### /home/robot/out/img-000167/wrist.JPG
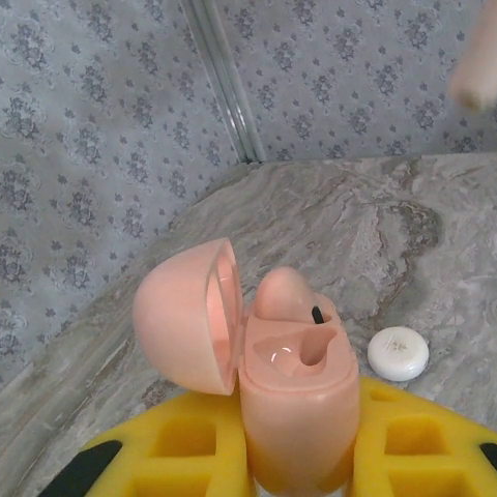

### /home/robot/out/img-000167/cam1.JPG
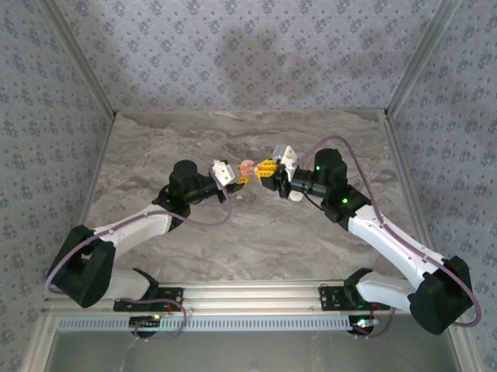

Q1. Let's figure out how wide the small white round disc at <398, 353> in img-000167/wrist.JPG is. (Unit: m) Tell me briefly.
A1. Maybe 0.049 metres.

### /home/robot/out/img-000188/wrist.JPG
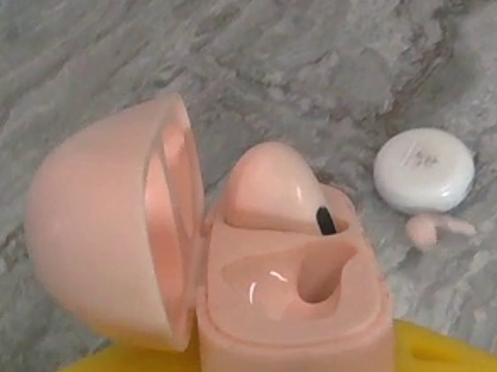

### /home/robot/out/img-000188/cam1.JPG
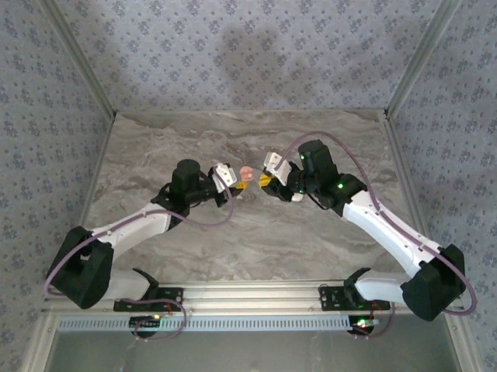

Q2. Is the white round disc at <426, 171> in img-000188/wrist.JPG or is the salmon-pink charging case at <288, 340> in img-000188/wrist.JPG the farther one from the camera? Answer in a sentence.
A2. It's the white round disc.

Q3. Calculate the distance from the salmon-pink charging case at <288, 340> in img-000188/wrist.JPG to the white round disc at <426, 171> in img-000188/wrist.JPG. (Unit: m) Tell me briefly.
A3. Roughly 0.273 metres in a straight line.

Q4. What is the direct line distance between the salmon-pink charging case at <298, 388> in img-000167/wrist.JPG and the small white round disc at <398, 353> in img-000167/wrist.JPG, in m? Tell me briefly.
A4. Somewhere around 0.289 metres.

